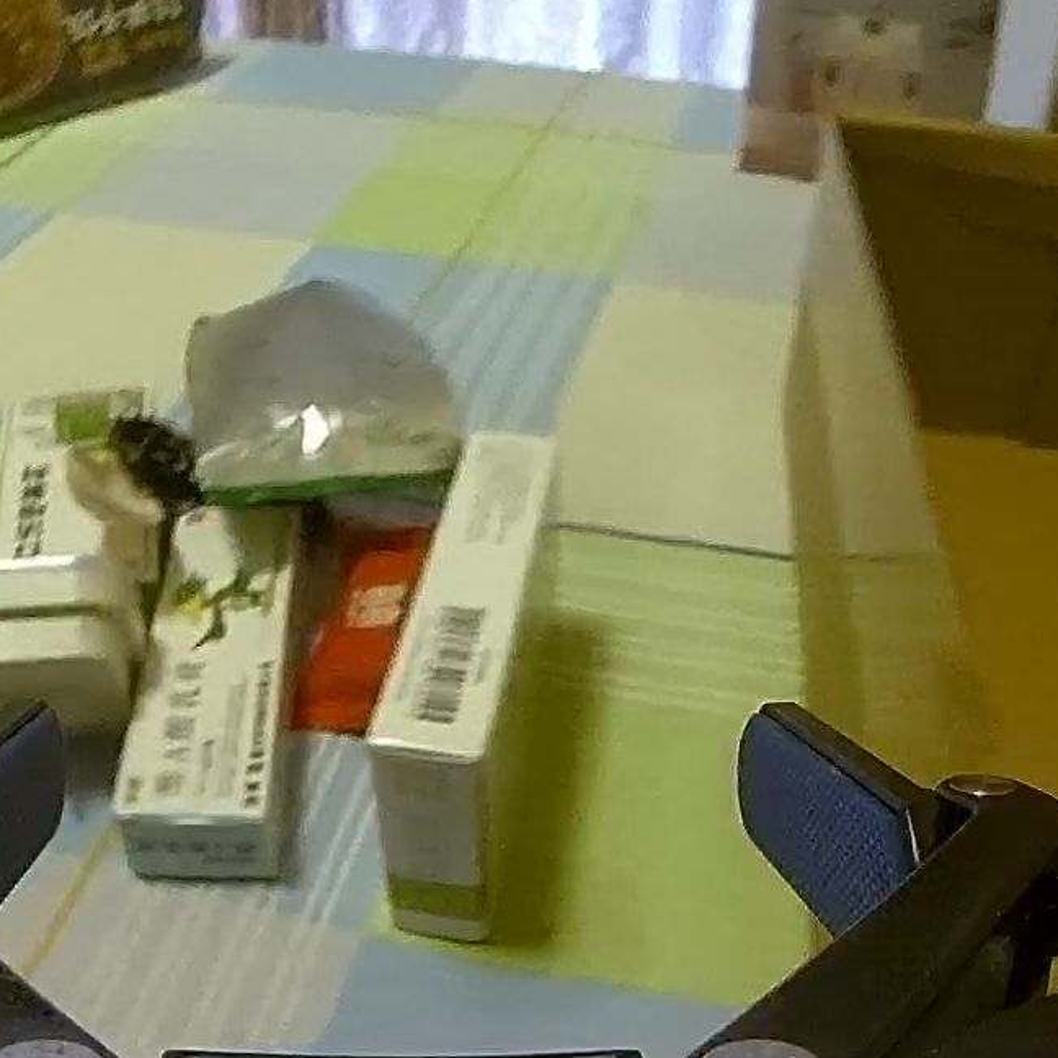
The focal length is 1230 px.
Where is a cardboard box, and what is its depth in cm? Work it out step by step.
Location: (435, 760)
Endpoints: (387, 673), (505, 689)
Apparent size = √((505 − 387)² + (689 − 673)²) = 119 px
True size ≈ 2.6 cm
Depth = focal length × true size / apparent size = 1230 × 2.6 / 119 = 26.9 cm
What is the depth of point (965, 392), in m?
0.438
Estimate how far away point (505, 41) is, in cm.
166.1
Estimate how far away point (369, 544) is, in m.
0.380
